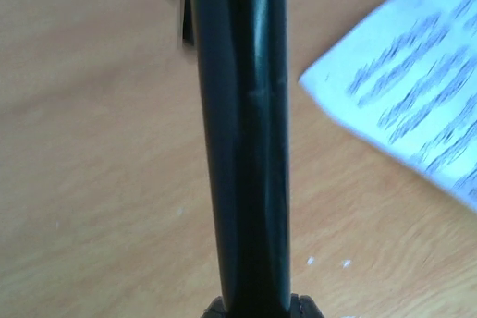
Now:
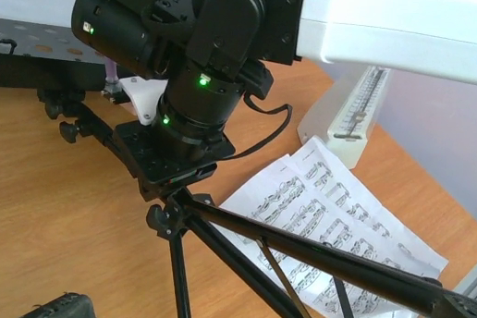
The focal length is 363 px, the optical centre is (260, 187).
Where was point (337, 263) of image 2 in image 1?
moved
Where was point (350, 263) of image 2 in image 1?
moved
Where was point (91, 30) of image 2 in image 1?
moved
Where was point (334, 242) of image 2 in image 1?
out of view
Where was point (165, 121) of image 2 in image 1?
out of view
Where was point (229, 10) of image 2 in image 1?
moved
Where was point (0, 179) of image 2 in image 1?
[58, 20]
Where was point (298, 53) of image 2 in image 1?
moved
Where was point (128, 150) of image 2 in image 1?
moved
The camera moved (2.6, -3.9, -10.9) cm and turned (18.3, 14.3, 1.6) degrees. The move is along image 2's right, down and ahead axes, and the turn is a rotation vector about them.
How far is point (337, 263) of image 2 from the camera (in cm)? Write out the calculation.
Match in image 1: it moved, so can't triangulate
Estimated depth ≈ 21.0 cm
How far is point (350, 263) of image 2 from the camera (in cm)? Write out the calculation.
Match in image 1: it moved, so can't triangulate
Estimated depth ≈ 20.3 cm
